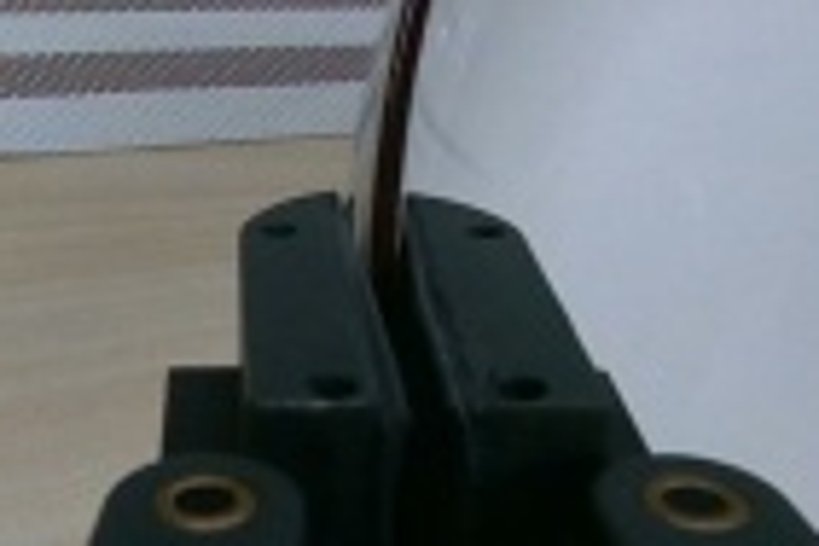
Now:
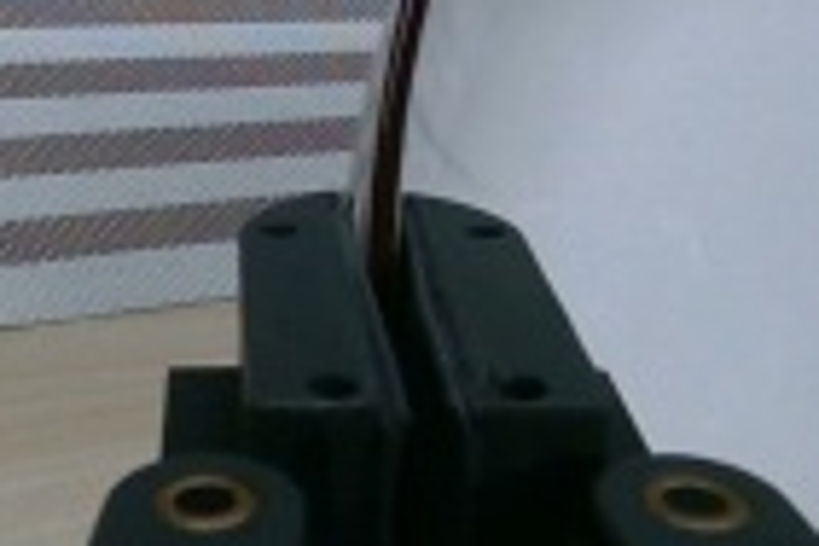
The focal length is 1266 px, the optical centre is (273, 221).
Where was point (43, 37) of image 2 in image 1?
out of view
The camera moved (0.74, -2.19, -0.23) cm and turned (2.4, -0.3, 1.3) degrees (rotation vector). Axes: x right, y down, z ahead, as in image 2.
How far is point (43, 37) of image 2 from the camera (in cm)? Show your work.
In image 1: out of view, so can't triangulate
Depth ≈ 30.0 cm
